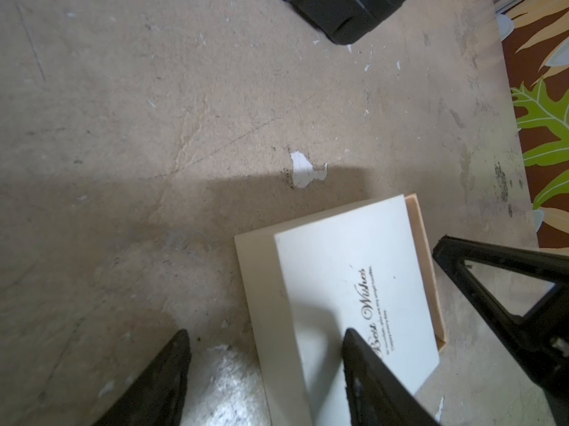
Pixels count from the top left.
* **sensor-to-point [123, 301] distance (inches):** 3.4
* **lens-to-point [434, 108] distance (inches):** 10.4
* **depth at point [401, 157] (inches):** 8.4
* **depth diff point [406, 107] - point [257, 399] (inches):** 4.6
* **depth at point [385, 34] (inches):** 8.8
